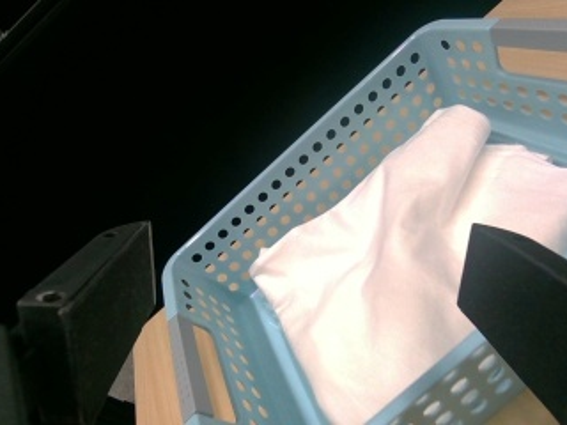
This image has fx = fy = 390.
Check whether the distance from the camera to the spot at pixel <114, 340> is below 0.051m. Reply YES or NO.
NO
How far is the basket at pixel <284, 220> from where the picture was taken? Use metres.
0.334m or so.
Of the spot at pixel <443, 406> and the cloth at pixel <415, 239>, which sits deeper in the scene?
The cloth at pixel <415, 239> lies farther out.
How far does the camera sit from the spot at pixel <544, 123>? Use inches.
I'd estimate 10.6in.
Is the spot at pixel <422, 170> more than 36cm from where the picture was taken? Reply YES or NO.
NO
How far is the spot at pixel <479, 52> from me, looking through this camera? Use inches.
10.9in or so.
